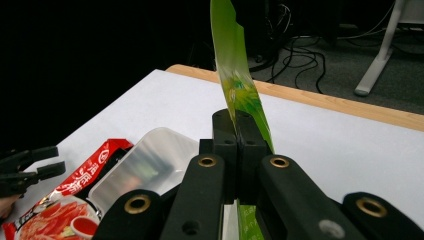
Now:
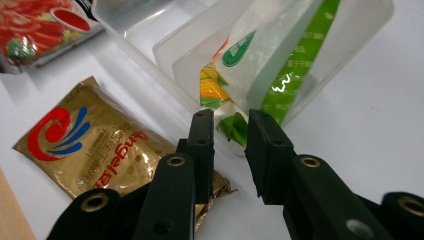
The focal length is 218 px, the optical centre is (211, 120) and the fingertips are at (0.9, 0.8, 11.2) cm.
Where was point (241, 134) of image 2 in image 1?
out of view
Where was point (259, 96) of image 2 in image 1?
out of view
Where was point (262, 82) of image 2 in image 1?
out of view
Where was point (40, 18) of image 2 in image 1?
[62, 235]
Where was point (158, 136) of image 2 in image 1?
out of view
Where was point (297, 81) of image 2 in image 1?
out of view
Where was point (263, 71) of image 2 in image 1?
out of view
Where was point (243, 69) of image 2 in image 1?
out of view
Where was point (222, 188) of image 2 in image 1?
out of view
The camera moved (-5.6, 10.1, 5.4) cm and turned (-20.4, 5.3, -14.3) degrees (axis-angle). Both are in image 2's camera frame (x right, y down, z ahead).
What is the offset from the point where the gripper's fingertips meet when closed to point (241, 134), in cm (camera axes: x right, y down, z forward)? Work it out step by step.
Same point in image 1: out of view, so can't triangulate
Estimated depth ≈ 11.6 cm
Right of the camera = (x - centre x) * depth / focal length = (241 - 211) * 11.6 / 218 = 1.6 cm
Down from the camera = (y - centre y) * depth / focal length = (134 - 120) * 11.6 / 218 = 0.7 cm
From the fingertips = (right, down, depth) - fingertips = (1.6, 0.7, 11.6) - (0.9, 0.8, 11.2) = (0.7, -0.1, 0.4) cm
If I closed now, would that point be between the fingertips? yes
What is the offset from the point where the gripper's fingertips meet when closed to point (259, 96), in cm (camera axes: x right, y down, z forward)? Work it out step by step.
Same point in image 1: out of view, so can't triangulate
Estimated depth ≈ 11.4 cm
Right of the camera = (x - centre x) * depth / focal length = (259 - 211) * 11.4 / 218 = 2.5 cm
Down from the camera = (y - centre y) * depth / focal length = (96 - 120) * 11.4 / 218 = -1.3 cm
From the fingertips = (right, down, depth) - fingertips = (2.5, -1.3, 11.4) - (0.9, 0.8, 11.2) = (1.6, -2.1, 0.2) cm
If I closed now, would that point be between the fingertips? no
